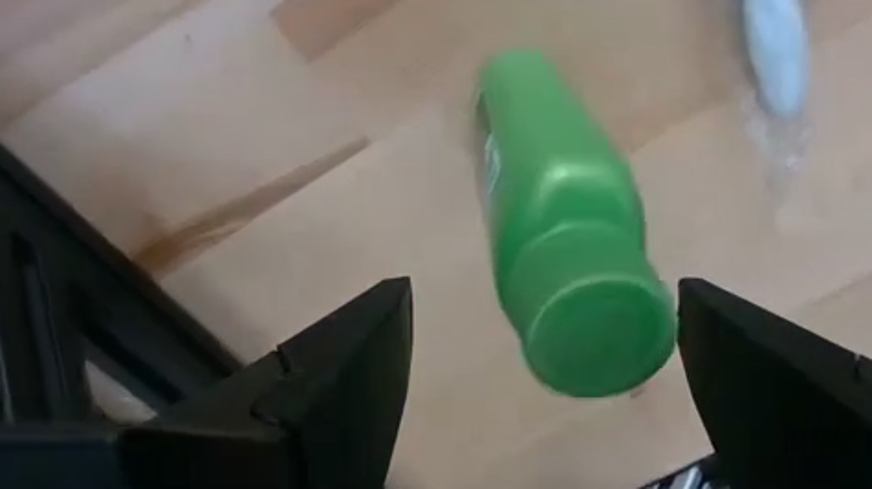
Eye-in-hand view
The gripper is lined up with the toothbrush at x=773, y=19 once it moves 6.7 centimeters to the right and 4.8 centimeters up.
In the gripper frame, the vertical correction needed to align with the small green bottle at x=587, y=303 is 1.5 centimeters up.
The along-axis distance from the fingertips to the toothbrush at x=773, y=19 works out to 7.0 centimeters.
